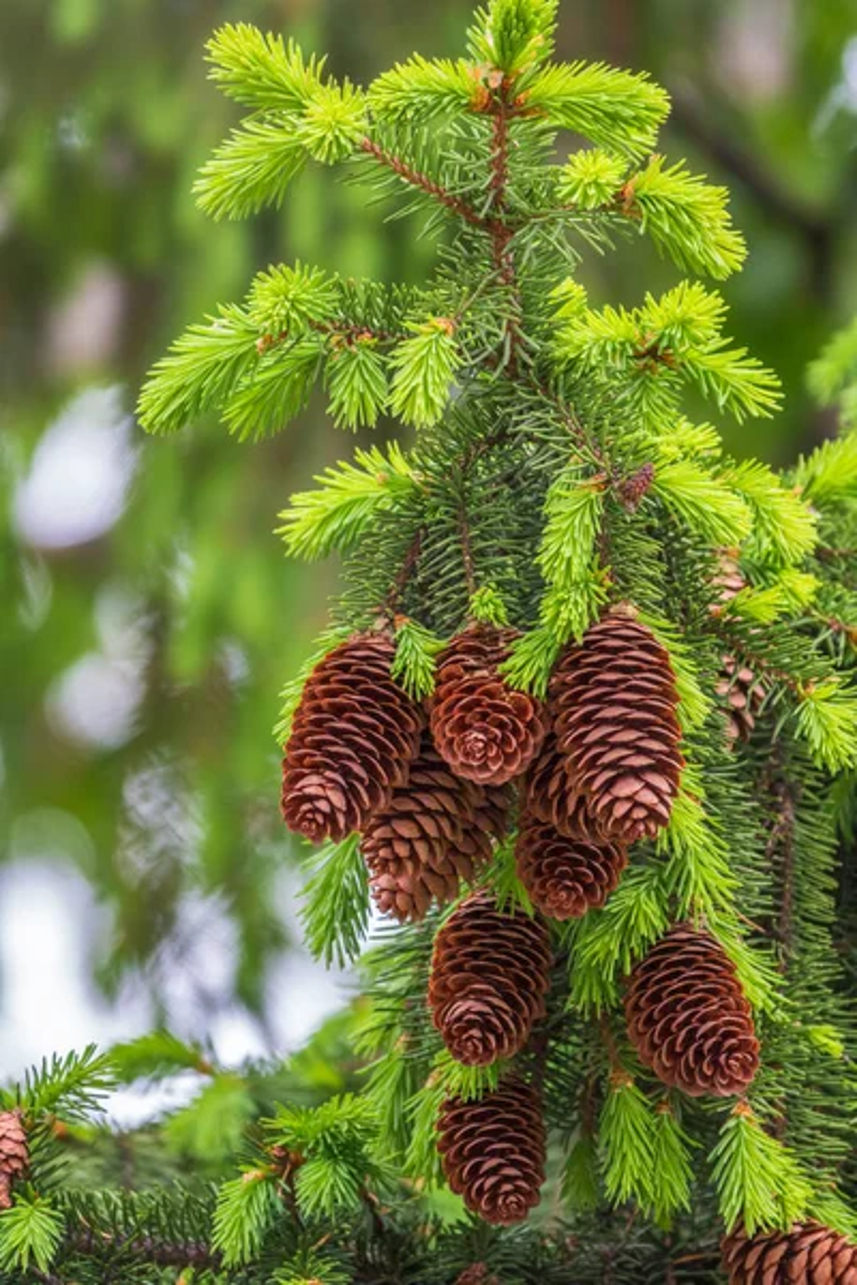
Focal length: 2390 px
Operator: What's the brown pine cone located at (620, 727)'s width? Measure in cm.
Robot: 5.0
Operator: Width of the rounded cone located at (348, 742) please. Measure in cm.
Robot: 5.3
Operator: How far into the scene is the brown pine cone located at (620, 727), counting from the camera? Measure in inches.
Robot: 39.1
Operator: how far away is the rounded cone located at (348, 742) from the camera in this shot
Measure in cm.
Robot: 101.3
